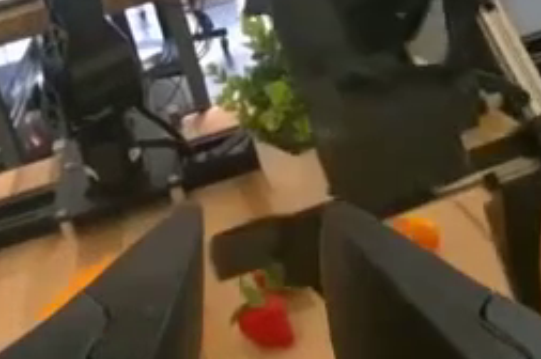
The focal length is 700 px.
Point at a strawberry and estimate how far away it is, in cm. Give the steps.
Position in the image: (264, 321)
Endpoints: (242, 306), (294, 336)
Apparent size = sqrt((294 - 242)^2 + (336 - 306)^2) = 60 px
Real size: about 3.7 cm
Depth = focal length * real size / apparent size = 700 * 3.7 / 60 = 43.2 cm
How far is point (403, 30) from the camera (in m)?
0.293
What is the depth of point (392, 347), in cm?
7.7
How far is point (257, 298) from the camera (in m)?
0.439
